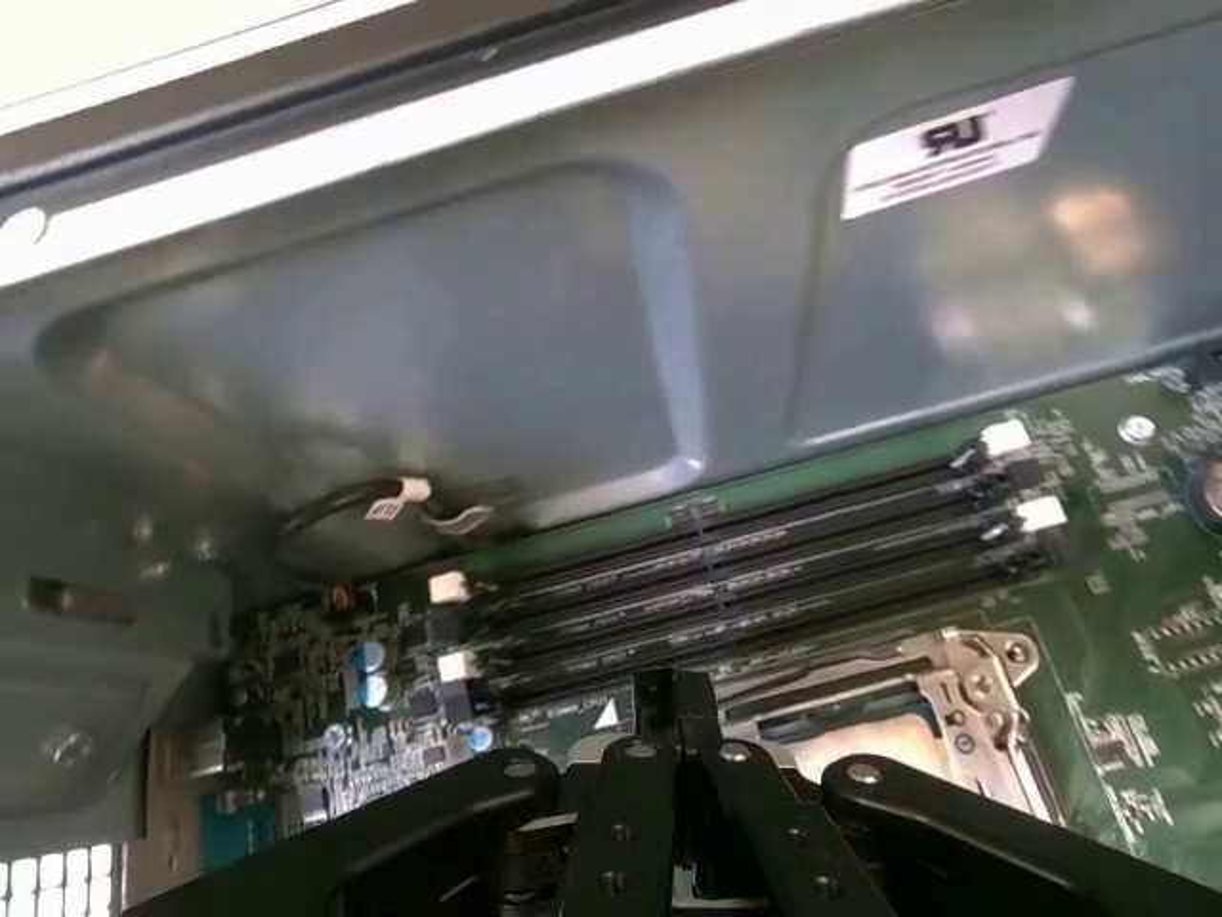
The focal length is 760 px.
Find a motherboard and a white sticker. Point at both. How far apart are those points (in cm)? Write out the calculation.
Motherboard: pixel (978, 600), depth ≈ 18.9 cm
White sticker: pixel (969, 144), depth ≈ 10.5 cm
Gap across the image ≈ 9.0 cm
Depth gap = 18.9 - 10.5 = 8.4 cm
Straight-line distance = √(gap across the image² + depth gap²) = √(9.0² + 8.4²) = 12.3 cm
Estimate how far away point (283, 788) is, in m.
0.20
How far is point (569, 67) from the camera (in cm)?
7.1
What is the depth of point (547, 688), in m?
0.20
